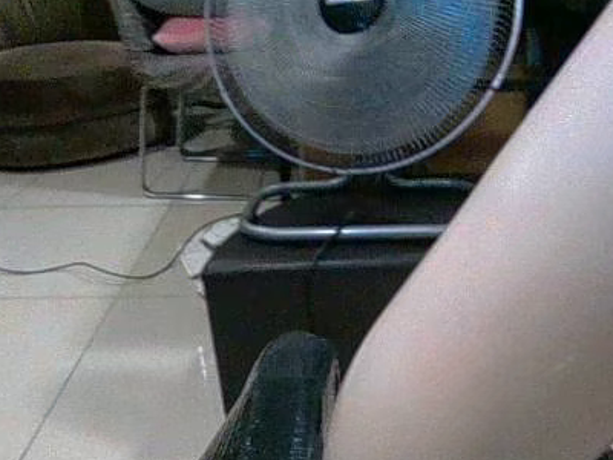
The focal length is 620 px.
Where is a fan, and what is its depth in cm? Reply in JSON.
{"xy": [360, 52], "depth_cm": 82.2}
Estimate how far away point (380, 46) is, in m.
0.818
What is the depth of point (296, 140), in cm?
86.6
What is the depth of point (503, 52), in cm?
80.6
